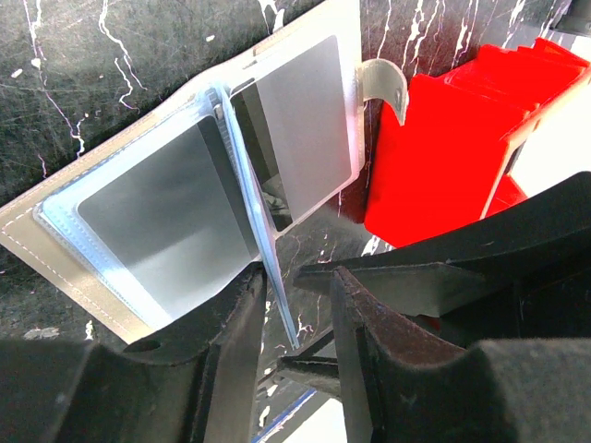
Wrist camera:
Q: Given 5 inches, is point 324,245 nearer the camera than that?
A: no
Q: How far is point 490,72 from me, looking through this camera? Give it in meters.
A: about 0.271 meters
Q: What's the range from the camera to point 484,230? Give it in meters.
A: about 0.148 meters
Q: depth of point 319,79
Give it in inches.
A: about 6.7 inches
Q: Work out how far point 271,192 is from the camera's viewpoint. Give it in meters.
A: about 0.186 meters
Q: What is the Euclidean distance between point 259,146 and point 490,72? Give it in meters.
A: about 0.196 meters
